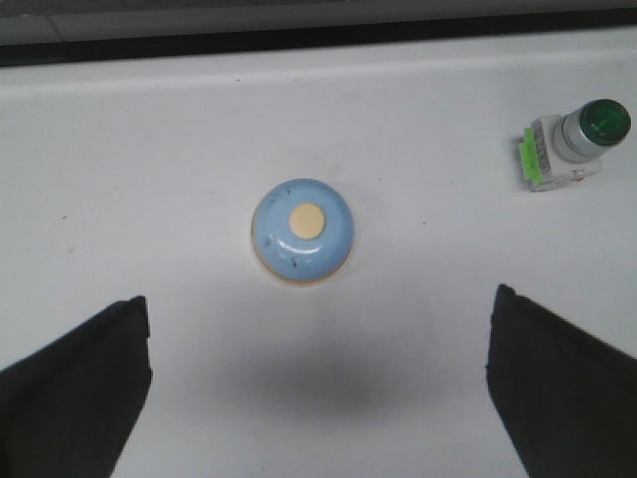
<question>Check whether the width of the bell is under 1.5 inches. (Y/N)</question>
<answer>N</answer>
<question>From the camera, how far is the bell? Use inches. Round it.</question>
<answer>10</answer>
